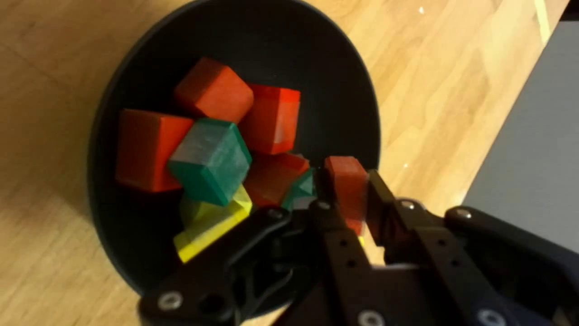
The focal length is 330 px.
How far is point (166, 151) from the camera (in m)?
0.164
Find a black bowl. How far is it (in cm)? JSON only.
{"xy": [272, 37], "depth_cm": 20.1}
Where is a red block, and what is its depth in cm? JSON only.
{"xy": [214, 94], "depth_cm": 17.7}
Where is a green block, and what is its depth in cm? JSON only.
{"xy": [210, 161], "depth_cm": 15.8}
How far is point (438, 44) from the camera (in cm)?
35.3
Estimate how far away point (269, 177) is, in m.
0.218
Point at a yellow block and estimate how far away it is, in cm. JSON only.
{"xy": [210, 220], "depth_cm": 18.0}
